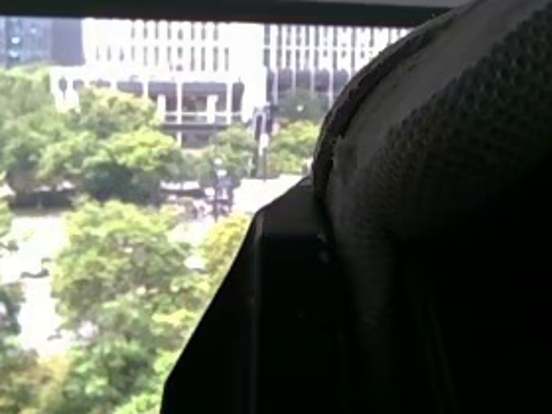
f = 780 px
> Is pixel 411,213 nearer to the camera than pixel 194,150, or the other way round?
Pixel 411,213 is closest.
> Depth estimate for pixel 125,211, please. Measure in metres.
Close to 0.832 metres.
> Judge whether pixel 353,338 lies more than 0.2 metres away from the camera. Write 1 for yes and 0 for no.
0
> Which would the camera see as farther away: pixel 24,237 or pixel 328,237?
Pixel 24,237 lies farther out.
